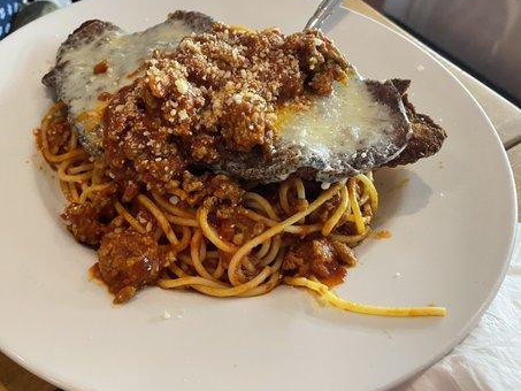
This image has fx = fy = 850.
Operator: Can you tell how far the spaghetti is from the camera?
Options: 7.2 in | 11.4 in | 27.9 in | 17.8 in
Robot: 17.8 in
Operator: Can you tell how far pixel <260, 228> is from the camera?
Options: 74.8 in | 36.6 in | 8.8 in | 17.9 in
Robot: 17.9 in
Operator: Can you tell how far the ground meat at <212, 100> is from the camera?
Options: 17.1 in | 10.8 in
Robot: 17.1 in
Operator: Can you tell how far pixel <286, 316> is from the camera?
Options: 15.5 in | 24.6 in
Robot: 15.5 in
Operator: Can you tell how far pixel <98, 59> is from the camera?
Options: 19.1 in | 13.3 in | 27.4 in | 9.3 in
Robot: 19.1 in
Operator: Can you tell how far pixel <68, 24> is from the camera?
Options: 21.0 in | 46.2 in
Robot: 21.0 in
